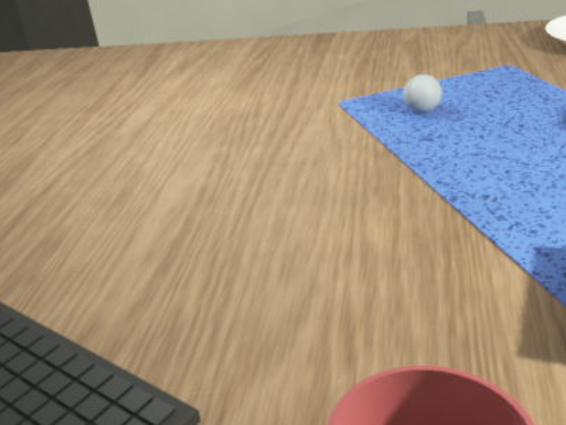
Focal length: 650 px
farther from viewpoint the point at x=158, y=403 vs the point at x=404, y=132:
the point at x=404, y=132
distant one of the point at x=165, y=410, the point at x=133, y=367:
the point at x=133, y=367
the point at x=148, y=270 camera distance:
54.8 centimetres
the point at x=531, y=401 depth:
38.9 centimetres
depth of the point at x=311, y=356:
44.0 centimetres
